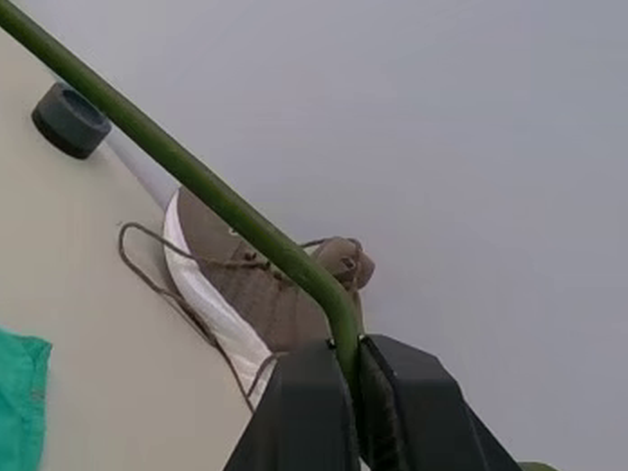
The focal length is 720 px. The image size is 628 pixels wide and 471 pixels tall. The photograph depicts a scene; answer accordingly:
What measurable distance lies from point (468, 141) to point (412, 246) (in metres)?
0.107

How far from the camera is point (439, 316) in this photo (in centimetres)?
66.7

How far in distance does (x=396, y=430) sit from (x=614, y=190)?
607 mm

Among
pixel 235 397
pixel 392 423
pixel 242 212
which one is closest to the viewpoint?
pixel 392 423

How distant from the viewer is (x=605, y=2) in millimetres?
621

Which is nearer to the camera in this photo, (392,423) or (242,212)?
(392,423)

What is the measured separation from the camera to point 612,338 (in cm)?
62.6

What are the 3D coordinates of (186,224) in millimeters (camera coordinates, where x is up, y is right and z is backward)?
(9, -111, -615)

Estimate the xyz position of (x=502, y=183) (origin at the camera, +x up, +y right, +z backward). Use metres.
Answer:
(0.045, 0.168, -0.648)

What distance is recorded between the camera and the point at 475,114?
653 mm

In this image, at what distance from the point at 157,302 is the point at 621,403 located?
16.24 inches

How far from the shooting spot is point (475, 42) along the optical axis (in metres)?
0.651

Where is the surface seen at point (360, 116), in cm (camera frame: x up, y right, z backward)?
(11.1, 4.3, -68.2)

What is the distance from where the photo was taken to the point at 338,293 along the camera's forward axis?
101 mm

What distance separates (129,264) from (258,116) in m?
0.213

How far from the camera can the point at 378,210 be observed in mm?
680

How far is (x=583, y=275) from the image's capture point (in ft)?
2.072

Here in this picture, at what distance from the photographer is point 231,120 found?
2.347 feet

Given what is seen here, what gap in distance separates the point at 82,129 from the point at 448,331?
0.384 metres

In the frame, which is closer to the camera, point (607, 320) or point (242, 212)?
point (242, 212)

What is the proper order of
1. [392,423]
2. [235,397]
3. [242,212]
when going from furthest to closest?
[235,397]
[242,212]
[392,423]

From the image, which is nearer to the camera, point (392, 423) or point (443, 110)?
point (392, 423)
